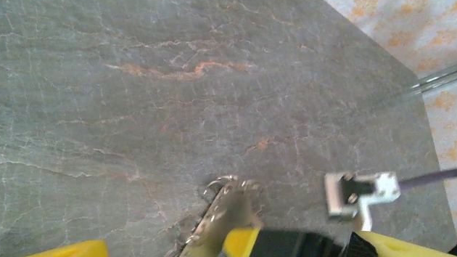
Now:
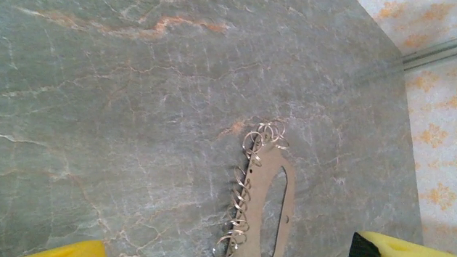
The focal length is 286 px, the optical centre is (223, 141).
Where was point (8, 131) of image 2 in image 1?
[100, 146]
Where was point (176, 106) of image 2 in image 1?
[212, 128]
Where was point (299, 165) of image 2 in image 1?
[319, 177]
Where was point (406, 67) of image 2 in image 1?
[424, 89]
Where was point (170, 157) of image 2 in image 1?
[210, 168]
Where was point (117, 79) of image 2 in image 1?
[169, 109]
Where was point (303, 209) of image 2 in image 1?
[326, 216]
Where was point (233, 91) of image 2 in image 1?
[257, 116]
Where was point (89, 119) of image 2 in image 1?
[151, 138]
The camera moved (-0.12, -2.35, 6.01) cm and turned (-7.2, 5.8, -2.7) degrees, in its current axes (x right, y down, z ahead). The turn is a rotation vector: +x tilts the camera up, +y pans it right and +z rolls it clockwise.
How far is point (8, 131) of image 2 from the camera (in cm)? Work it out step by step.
Match in image 1: (100, 146)
Lens distortion: small
Without the rotation = (100, 146) rotated by (7.2, -5.8, 2.7) degrees = (64, 102)
Disparity in x = 64 - 8 = 56 px
Pixels from centre = 64 - 223 = -159 px
Depth = (focal length * move right - pixels from centre * move ahead) / disparity = (286 * (-0.12) - (-159) * 6.01) / 56 = (-34.32 - (-955.59)) / 56 = 921.27 / 56 = 16.5 cm
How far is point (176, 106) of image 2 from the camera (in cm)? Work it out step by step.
Match in image 1: (212, 128)
Lens distortion: small
Without the rotation = (212, 128) rotated by (7.2, -5.8, 2.7) degrees = (184, 90)
Disparity in y = 90 - 106 = -16 px
Pixels from centre = 90 - 141 = -51 px
Depth = (focal length * move down - pixels from centre * move ahead) / disparity = (286 * (-2.35) - (-51) * 6.01) / (-16) = (-672.1 - (-306.51)) / (-16) = -365.59 / (-16) = 22.8 cm
